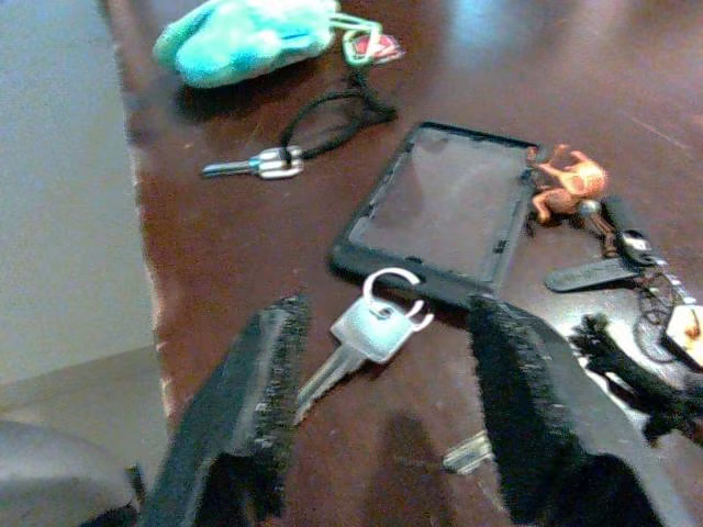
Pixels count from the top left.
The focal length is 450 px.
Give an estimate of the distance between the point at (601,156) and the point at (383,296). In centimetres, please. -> 12.7cm
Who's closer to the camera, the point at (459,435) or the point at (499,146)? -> The point at (459,435)
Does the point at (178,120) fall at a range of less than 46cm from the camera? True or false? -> True
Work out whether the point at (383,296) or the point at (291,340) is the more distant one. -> The point at (383,296)
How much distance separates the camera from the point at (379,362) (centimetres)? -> 14.7cm
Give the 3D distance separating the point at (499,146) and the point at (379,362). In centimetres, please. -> 12.7cm
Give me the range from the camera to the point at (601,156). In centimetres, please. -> 20.5cm
